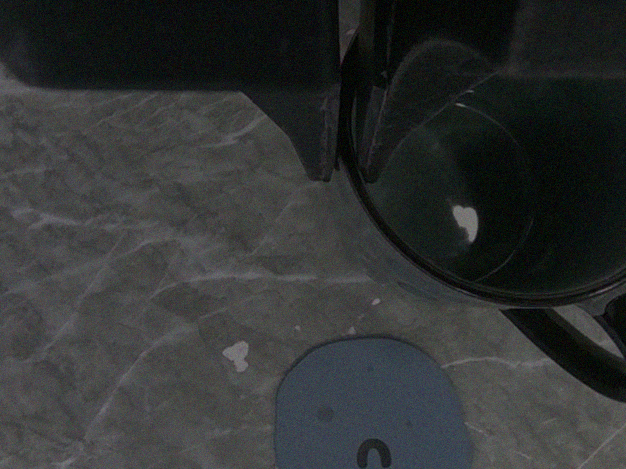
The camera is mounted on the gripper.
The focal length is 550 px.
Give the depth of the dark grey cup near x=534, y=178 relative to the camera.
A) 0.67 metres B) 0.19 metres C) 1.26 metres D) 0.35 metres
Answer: B
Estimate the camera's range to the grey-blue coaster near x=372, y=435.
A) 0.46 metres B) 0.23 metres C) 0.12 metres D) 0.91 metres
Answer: B
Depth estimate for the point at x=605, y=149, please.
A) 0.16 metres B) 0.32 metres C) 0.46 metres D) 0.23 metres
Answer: A
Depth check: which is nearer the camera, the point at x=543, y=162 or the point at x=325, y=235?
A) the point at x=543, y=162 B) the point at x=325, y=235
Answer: A
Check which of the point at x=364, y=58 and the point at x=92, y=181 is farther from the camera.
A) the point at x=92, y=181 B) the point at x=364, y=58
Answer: A
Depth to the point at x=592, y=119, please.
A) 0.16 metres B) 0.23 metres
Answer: A
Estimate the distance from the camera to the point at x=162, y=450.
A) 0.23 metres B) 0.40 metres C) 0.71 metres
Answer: A
